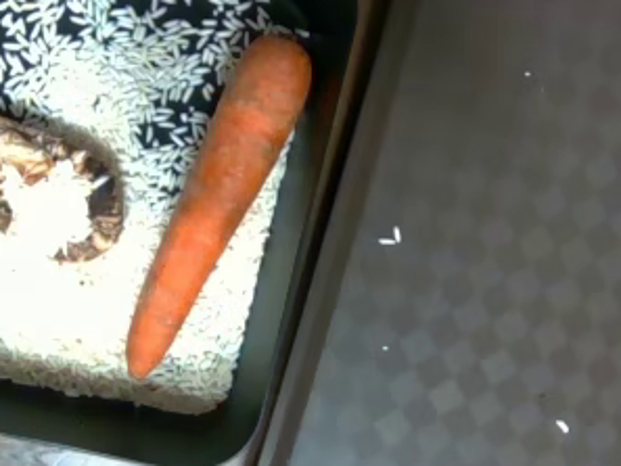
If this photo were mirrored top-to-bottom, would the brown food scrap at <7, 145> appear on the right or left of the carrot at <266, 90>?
left
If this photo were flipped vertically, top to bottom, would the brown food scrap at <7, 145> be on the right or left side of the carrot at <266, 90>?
left
